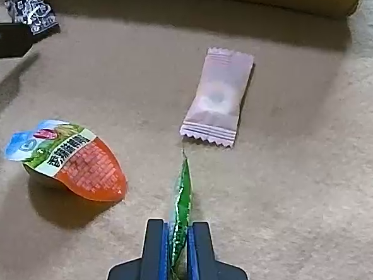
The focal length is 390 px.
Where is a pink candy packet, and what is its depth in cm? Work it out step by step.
Position in the image: (218, 99)
Opposite edges: (195, 90), (243, 102)
Apparent size = √((243 − 195)² + (102 − 90)²) = 49 px
Real size ≈ 2.1 cm
Depth = focal length × real size ÷ apparent size = 390 × 2.1 ÷ 49 = 16.7 cm
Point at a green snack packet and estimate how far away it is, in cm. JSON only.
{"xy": [182, 206], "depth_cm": 13.8}
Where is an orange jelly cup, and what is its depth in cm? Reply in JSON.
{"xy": [75, 161], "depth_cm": 13.8}
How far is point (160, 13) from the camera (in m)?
0.206
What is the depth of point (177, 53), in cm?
18.7
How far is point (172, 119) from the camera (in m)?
0.166
